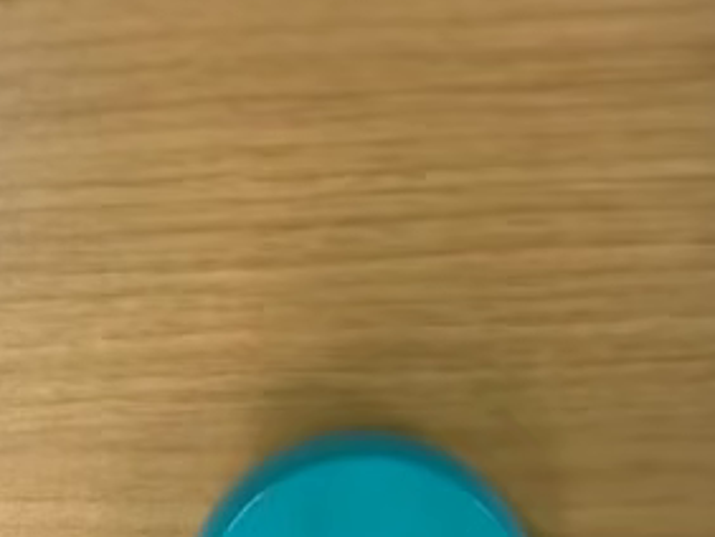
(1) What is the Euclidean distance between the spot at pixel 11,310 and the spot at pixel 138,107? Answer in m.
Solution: Just about 0.047 m.
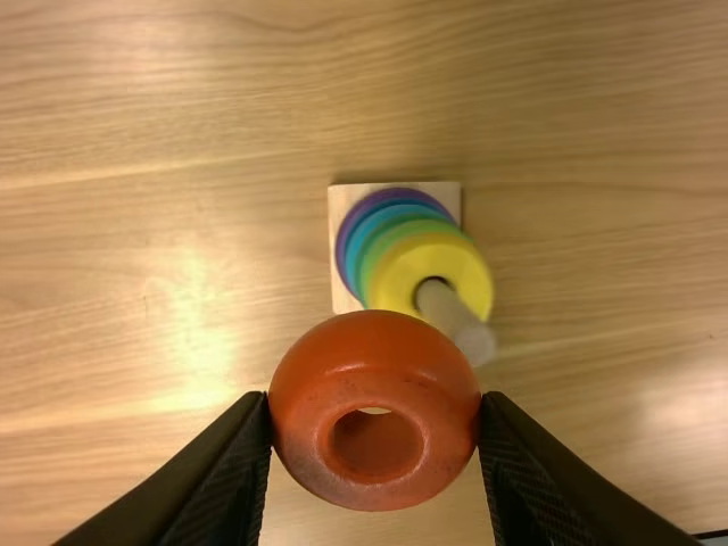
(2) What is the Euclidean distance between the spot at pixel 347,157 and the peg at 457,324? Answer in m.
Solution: Just about 0.188 m.
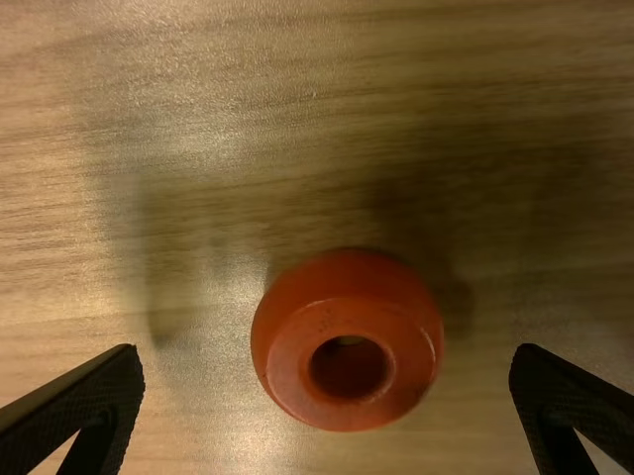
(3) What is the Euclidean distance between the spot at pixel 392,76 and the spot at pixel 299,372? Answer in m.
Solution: Just about 0.065 m.
